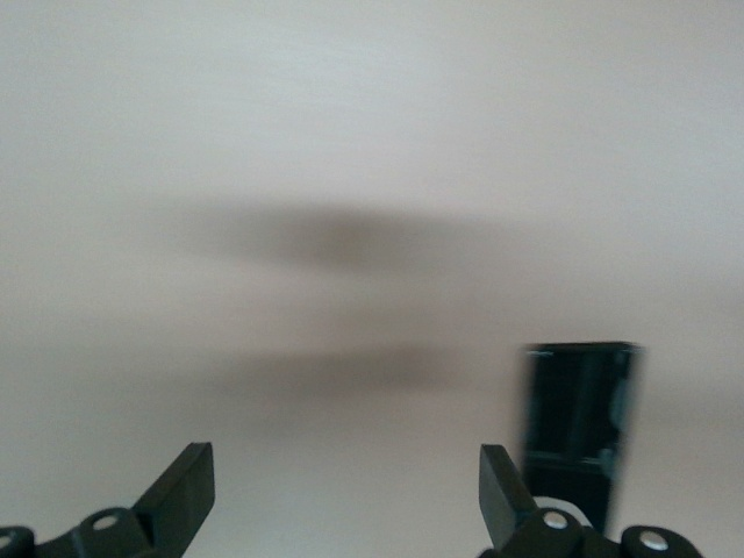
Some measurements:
gripper has to go right for the long slim black phone located at [576, 431]?
(A) Yes
(B) No
Answer:
A
Would the long slim black phone located at [576, 431] remain out ahead of the end effector after it moves 20 centimeters forward?
(A) No
(B) Yes
Answer:
A
